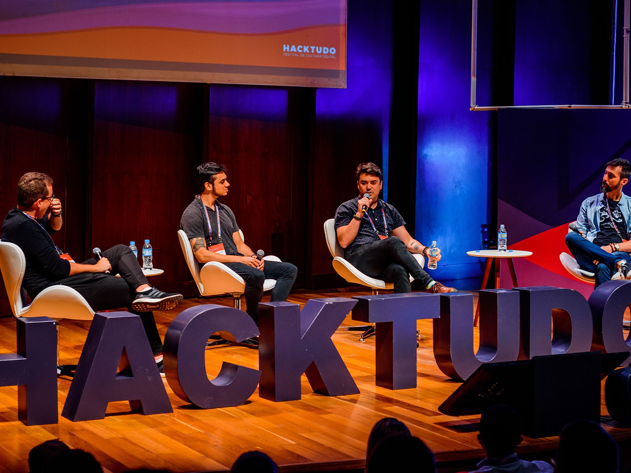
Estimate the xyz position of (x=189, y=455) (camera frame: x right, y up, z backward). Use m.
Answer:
(-0.52, -0.90, -3.07)

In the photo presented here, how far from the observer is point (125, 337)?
3.56 m

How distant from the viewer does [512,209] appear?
7282mm

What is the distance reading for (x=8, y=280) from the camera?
4.18 meters

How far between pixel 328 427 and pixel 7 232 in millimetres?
2113

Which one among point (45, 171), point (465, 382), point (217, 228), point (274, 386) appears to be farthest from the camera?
point (45, 171)

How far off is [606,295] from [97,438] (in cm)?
300

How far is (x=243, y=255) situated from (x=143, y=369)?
2.13 meters

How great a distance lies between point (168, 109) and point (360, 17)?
227cm

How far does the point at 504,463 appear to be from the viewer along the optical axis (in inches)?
93.1

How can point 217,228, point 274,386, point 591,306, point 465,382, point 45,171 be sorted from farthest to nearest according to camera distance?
point 45,171 → point 217,228 → point 591,306 → point 274,386 → point 465,382

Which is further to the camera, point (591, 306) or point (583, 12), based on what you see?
point (583, 12)

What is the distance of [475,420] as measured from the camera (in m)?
3.63

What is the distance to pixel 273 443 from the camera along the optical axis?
128 inches

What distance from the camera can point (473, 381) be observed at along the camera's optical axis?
327 cm

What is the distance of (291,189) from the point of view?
7934 millimetres

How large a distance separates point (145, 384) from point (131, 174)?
3685 millimetres

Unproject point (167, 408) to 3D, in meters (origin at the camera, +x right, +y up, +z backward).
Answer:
(-0.73, -0.85, -3.70)

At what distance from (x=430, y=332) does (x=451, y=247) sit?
255cm

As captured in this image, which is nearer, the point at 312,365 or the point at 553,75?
the point at 312,365

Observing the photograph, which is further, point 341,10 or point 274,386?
point 341,10

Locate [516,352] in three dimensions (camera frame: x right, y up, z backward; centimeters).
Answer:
(116, -67, -434)

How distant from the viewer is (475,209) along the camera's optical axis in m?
8.42
